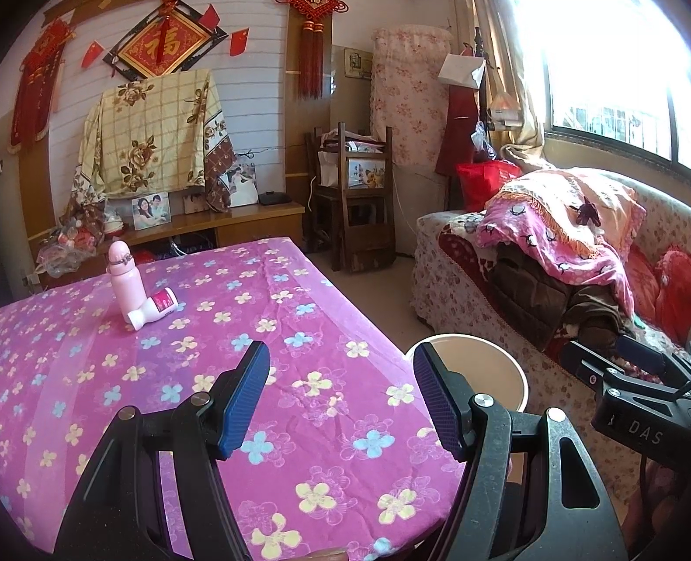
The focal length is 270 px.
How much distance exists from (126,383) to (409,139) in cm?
188.8

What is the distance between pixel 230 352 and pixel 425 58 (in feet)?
6.55

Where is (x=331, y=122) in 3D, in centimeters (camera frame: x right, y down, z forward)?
(-9.6, -117.1, 175.4)

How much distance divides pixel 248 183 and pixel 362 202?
778 millimetres

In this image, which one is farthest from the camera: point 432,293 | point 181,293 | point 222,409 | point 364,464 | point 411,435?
point 432,293

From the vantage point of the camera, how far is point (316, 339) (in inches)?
16.88

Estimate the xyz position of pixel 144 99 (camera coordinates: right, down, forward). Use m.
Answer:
(-1.190, -1.082, 0.977)

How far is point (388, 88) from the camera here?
149.1cm

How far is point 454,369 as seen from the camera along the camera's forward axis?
590 mm

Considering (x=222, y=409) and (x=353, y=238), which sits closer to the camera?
(x=222, y=409)

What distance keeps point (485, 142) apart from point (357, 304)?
1121mm

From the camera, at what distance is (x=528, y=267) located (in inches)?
25.40

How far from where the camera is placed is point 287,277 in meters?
0.64

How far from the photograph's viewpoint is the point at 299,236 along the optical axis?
1672 millimetres

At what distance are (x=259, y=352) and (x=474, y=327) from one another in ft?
3.00

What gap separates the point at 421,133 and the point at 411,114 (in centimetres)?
15.3

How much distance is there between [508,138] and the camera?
4.413 ft

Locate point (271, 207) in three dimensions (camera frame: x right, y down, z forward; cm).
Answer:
(-46.3, -45.7, 159.9)

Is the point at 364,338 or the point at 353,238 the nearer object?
the point at 364,338

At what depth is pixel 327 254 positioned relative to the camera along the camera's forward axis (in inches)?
77.05

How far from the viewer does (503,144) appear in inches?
51.75

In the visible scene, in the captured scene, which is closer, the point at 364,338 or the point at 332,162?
the point at 364,338

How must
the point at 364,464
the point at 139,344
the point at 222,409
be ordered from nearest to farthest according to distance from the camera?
the point at 222,409 < the point at 364,464 < the point at 139,344
